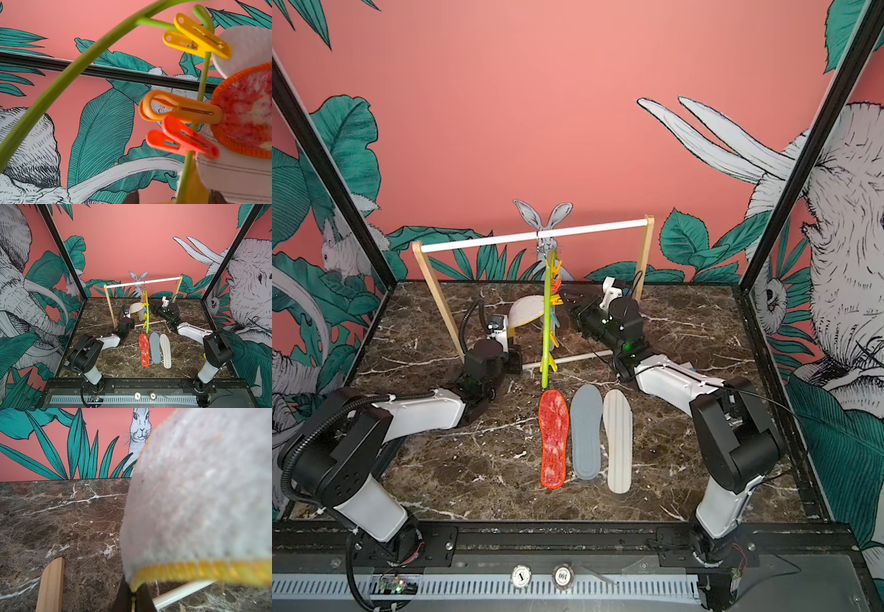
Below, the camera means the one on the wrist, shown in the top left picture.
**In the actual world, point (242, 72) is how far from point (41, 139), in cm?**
72.2 centimetres.

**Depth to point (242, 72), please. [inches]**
5.4 inches.

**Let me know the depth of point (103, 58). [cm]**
71.7 centimetres.

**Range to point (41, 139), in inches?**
28.7 inches.

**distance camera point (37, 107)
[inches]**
5.4 inches.

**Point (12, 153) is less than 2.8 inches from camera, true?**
No.

